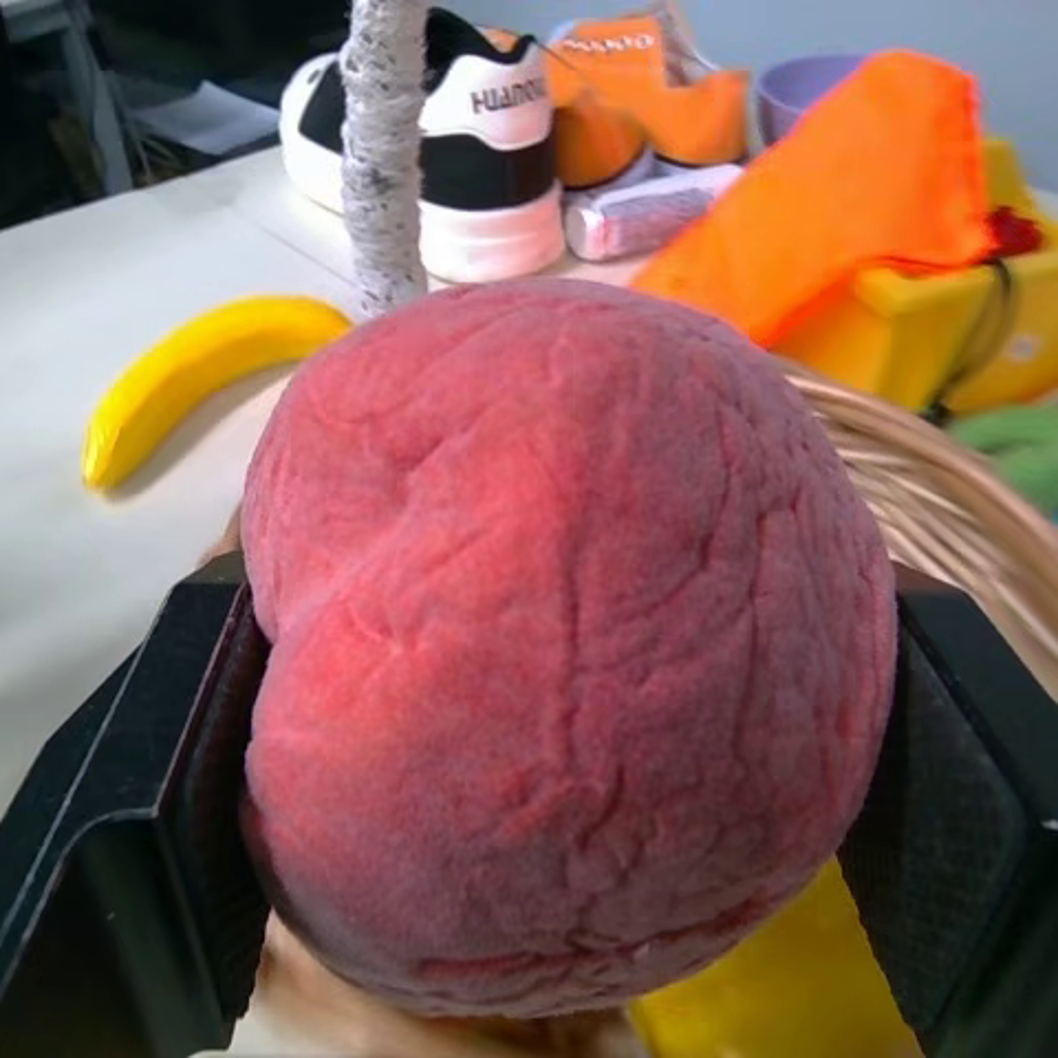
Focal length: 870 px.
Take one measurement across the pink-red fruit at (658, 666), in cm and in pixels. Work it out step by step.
Physical size ≈ 4.9 cm
Opposite edges: (267, 666), (895, 666)
Size in pixels = 895 - 267 = 628 px
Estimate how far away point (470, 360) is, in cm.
6.8
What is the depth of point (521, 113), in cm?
44.1
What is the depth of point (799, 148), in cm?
37.9
